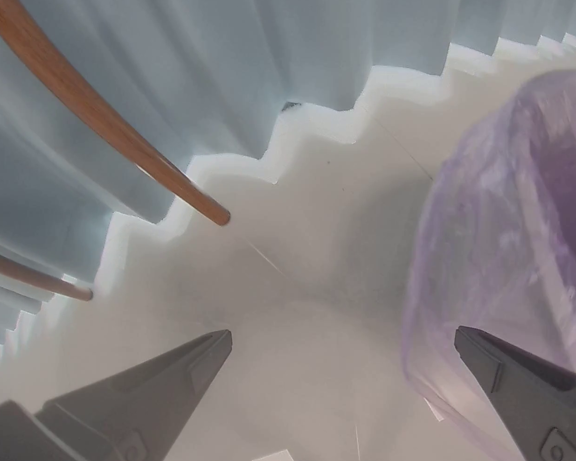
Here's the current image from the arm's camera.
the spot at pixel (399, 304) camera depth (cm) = 27.3
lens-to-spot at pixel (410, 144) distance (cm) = 35.2
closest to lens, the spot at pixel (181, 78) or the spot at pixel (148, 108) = spot at pixel (181, 78)
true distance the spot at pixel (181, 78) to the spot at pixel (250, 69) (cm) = 9.6
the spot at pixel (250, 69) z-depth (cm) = 30.4
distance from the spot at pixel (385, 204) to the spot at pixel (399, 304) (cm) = 14.4
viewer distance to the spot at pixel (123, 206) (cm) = 36.5
